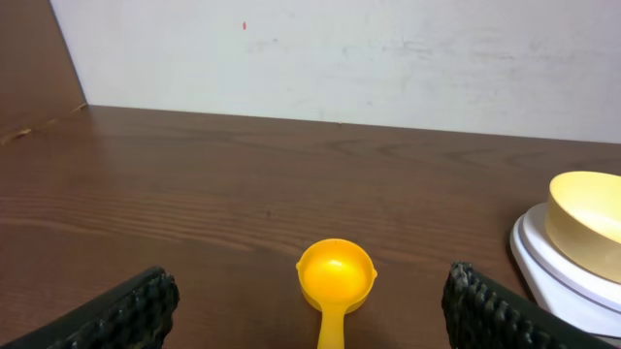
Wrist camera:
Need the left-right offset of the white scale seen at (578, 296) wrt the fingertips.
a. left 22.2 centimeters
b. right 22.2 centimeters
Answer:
b. right 22.2 centimeters
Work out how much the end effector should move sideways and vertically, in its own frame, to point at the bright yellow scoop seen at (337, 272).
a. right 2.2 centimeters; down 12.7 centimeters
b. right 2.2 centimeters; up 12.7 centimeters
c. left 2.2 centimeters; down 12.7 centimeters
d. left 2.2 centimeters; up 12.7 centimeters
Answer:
a. right 2.2 centimeters; down 12.7 centimeters
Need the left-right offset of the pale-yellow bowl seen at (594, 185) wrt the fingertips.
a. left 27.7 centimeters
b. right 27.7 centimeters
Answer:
b. right 27.7 centimeters
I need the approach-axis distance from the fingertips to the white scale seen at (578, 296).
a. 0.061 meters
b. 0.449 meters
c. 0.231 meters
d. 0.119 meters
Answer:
d. 0.119 meters
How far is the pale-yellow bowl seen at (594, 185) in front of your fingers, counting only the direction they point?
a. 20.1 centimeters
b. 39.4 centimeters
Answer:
a. 20.1 centimeters
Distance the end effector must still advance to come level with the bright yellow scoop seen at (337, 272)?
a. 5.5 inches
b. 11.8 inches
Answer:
a. 5.5 inches
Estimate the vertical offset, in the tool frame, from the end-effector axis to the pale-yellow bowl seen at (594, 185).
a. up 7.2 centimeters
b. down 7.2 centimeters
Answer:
b. down 7.2 centimeters
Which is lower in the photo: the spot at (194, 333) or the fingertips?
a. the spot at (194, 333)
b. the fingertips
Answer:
a. the spot at (194, 333)
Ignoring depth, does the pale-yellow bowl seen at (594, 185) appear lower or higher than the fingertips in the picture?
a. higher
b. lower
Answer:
a. higher
